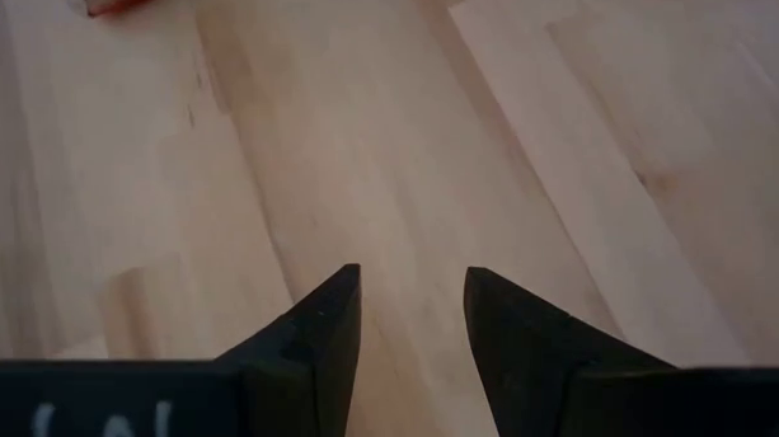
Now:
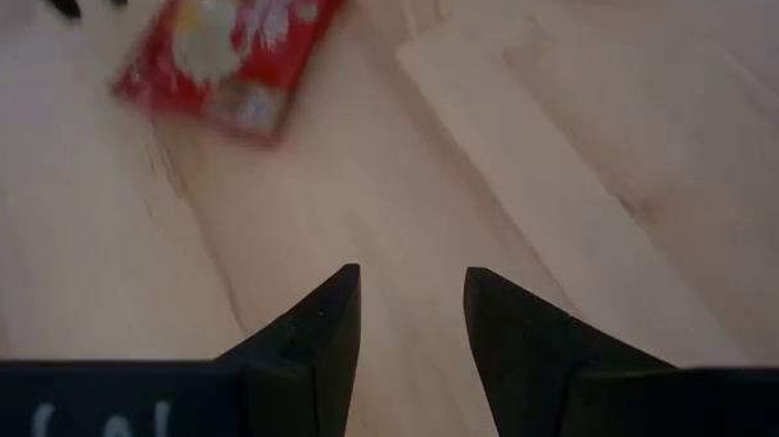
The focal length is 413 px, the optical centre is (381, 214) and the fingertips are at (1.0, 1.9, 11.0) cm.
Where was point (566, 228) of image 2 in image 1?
[589, 196]
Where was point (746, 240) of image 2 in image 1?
[749, 230]
